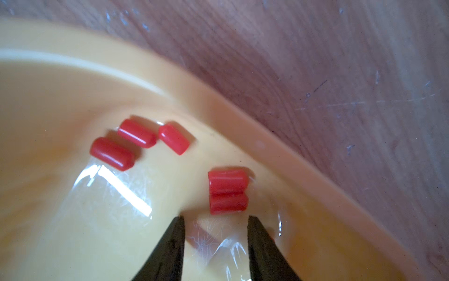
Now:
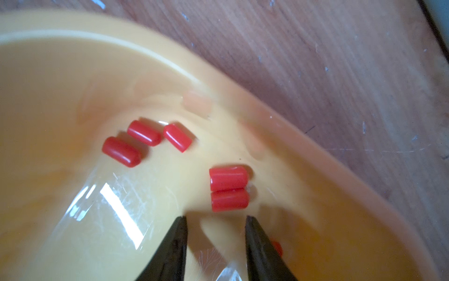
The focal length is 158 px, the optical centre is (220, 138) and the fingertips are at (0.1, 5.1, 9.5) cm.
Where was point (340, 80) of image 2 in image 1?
[355, 24]
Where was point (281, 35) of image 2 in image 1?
out of view
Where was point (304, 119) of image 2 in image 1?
[315, 73]
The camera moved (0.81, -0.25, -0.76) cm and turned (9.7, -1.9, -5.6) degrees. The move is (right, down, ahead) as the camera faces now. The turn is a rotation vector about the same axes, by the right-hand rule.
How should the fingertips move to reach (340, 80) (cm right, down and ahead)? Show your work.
Match in image 1: (355, 24)
Lens distortion: small
With the camera's turn undone = (355, 24) rotated by (-9.7, 1.9, 5.6) degrees = (360, 70)
Disparity in x = 360 − 340 = 20 px
Pixels from centre = 360 − 220 = 140 px
Depth = (focal length × move right − pixels from centre × move ahead) ÷ disparity = (158 × 0.81 − 140 × (-0.76)) ÷ 20 = (127.98 − (-106.4)) ÷ 20 = 234.38 ÷ 20 = 11.7 cm
Right of the camera ≈ 8.9 cm
Down from the camera ≈ -4.0 cm
From the fingertips = (right, down, depth) − fingertips = (8.9, -4.0, 11.7) − (0.1, 5.1, 9.5) = (8.8, -9.1, 2.2) cm
Between the fingers? no
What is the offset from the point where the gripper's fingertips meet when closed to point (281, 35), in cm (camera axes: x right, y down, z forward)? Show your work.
Match in image 1: out of view, so can't triangulate
Estimated depth ≈ 11.0 cm
Right of the camera ≈ 4.3 cm
Down from the camera ≈ -6.7 cm
From the fingertips = (right, down, depth) − fingertips = (4.3, -6.7, 11.0) − (0.1, 5.1, 9.5) = (4.2, -11.8, 1.5) cm
Between the fingers? no
